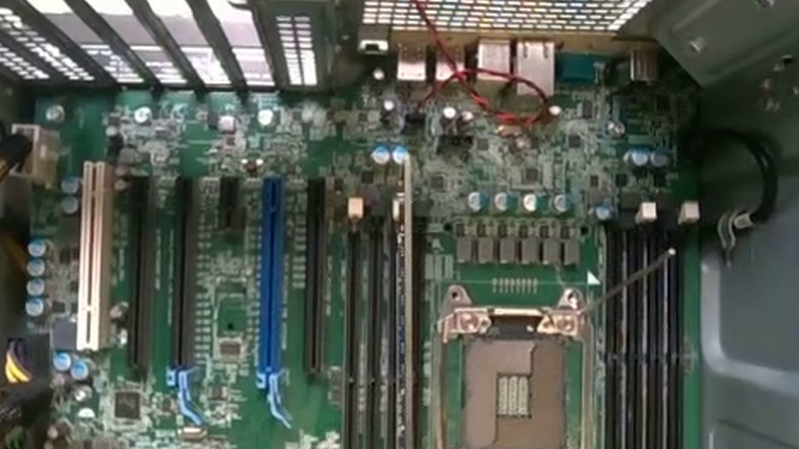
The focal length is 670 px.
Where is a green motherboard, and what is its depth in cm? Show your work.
Pixel: (231, 417)
Endpoints: (56, 365), (695, 319)
Apparent span = √((695 - 56)² + (365 - 319)²) = 641 px
Actual span ≈ 30.4 cm
Depth = focal length × actual span / apparent span = 670 × 30.4 / 641 = 31.8 cm
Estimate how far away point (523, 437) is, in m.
0.319
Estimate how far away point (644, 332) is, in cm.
32.3
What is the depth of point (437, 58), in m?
0.312
